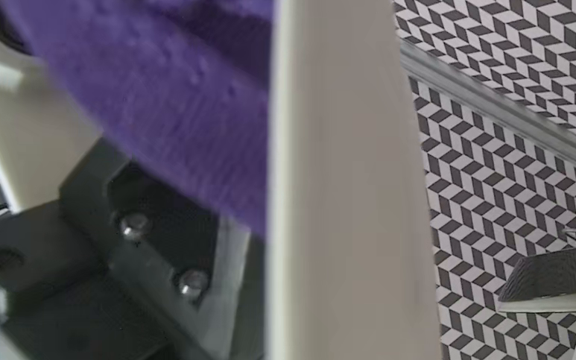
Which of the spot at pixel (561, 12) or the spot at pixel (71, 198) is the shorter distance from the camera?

The spot at pixel (71, 198)

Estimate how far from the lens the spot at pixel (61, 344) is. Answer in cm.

13.1 centimeters

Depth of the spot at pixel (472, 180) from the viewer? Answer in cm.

73.4 centimeters

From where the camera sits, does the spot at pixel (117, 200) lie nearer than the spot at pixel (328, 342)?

Nope

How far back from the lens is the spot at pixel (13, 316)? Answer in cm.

13.4 centimeters

